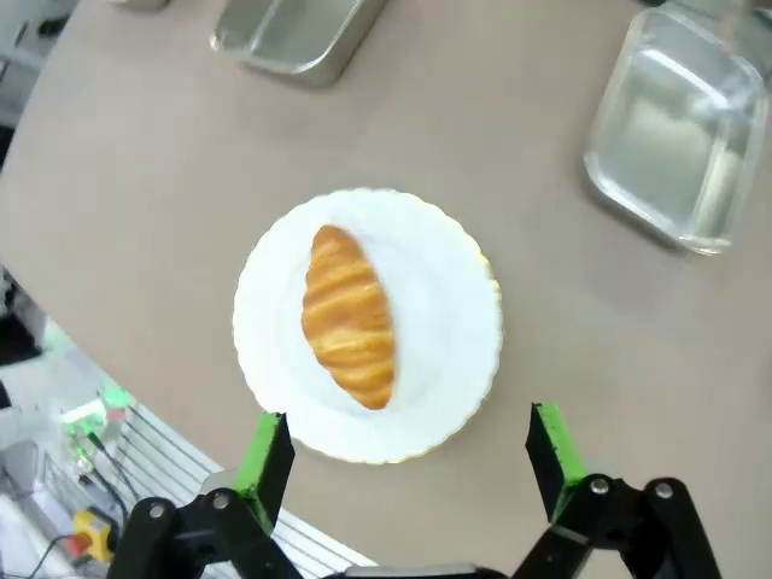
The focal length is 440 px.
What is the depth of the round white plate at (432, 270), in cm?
35.8
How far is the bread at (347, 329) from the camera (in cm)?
33.8
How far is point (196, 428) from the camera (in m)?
0.394
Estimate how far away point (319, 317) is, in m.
0.313
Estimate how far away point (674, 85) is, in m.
0.291
